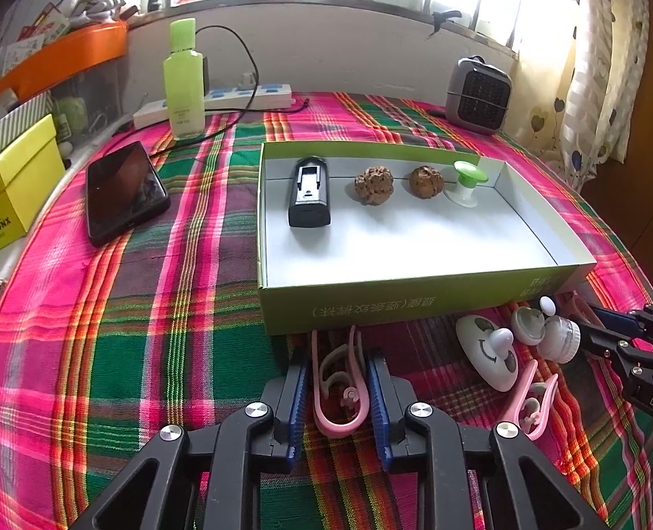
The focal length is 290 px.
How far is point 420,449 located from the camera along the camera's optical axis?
0.202ft

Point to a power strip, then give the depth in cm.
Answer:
(244,99), 35.6 cm

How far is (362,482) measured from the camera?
3.53 inches

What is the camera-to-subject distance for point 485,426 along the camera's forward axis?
0.11 meters

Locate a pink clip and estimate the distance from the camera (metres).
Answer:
(337, 400), 0.115 metres

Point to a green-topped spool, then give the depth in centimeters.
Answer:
(467, 184), 21.7 centimeters

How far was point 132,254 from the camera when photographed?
164mm

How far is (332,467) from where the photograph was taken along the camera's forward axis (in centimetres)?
9.4

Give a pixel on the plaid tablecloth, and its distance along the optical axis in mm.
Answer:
[119, 338], 123 mm

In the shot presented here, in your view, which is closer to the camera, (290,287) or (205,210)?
(290,287)

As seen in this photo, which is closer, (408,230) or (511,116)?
(408,230)

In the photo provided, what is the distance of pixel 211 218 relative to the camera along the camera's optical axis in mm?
192

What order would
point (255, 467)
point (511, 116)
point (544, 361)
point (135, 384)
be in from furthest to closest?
point (511, 116), point (544, 361), point (135, 384), point (255, 467)

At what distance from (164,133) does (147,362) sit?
332 mm

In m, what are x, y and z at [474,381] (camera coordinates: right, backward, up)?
(0.076, -0.123, -0.059)

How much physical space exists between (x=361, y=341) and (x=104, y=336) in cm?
14.3

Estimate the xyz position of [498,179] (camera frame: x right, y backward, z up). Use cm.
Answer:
(18.2, -25.6, 9.5)

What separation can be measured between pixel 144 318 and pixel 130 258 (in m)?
0.06

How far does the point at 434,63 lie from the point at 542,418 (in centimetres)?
72.0

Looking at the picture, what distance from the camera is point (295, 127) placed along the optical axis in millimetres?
312

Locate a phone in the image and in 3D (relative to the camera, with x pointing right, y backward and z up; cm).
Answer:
[122, 191], at (-18.0, -19.8, 6.8)

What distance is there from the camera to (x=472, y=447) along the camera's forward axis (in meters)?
0.06

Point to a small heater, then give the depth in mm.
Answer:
(478, 93), 369 mm
